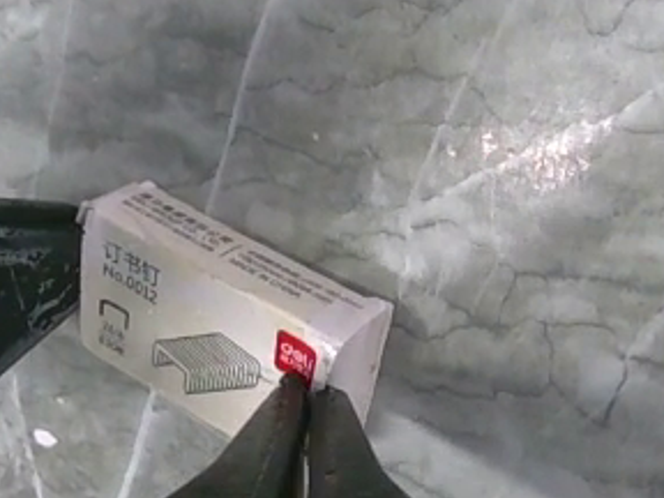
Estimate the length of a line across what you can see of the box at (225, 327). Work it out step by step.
True size ≈ 5.8 cm
Opposite edges: (81, 255), (369, 399)
Size in pixels = √((369 − 81)² + (399 − 255)²) = 322 px
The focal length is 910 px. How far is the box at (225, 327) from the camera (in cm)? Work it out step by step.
Distance from the camera = focal length × true size ÷ size in pixels = 910 × 5.8 ÷ 322 = 16.4 cm
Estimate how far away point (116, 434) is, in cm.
20.3
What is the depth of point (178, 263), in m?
0.15
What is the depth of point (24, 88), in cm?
17.8
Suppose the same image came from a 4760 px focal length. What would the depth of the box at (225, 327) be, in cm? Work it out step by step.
Distance from the camera = focal length × true size ÷ size in pixels = 4760 × 5.8 ÷ 322 = 85.7 cm
